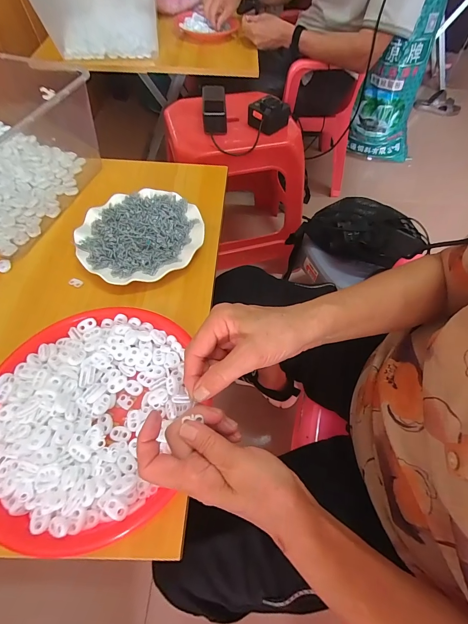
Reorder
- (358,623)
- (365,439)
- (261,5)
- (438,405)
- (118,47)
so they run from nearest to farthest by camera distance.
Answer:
(358,623)
(438,405)
(365,439)
(118,47)
(261,5)

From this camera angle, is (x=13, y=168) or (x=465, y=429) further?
(x=13, y=168)

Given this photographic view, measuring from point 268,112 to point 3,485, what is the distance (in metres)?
0.764

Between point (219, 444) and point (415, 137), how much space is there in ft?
6.079

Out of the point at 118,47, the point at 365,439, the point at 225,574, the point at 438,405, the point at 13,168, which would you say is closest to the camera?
the point at 438,405

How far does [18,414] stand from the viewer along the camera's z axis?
0.327 meters

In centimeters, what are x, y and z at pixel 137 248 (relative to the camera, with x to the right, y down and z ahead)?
(-13.9, -9.5, 46.2)

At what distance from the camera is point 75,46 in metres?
0.811

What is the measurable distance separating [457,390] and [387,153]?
55.17 inches

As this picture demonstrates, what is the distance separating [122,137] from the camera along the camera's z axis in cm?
155.4

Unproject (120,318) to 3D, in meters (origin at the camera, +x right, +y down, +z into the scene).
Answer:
(-0.139, 0.007, 0.393)

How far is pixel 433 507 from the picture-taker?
10.40 inches

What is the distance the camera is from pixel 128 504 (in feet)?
0.975

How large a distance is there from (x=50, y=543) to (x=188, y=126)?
0.759 meters

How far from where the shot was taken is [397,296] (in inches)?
12.19

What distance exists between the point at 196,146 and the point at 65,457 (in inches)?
25.23

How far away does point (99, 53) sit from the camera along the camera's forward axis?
0.810m

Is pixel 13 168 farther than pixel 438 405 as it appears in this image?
Yes

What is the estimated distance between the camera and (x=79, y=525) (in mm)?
294

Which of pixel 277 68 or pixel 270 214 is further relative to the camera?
pixel 270 214

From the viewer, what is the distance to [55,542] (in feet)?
0.927

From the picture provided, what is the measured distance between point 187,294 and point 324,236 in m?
0.407

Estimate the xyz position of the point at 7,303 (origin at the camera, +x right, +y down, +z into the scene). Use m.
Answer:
(-0.316, -0.013, 0.461)
